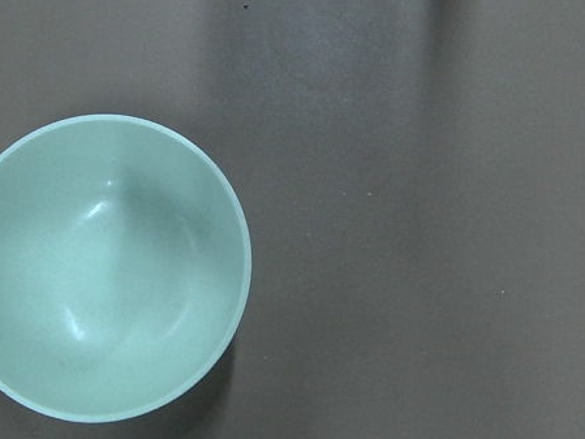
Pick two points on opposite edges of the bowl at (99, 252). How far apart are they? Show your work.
True size ≈ 13.4 cm
Edge pixels: (99, 115), (99, 421)
Size in the image = 421 - 115 = 306 px
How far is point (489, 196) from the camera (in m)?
0.309
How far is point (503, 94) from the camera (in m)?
0.317
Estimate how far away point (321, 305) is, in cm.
30.7
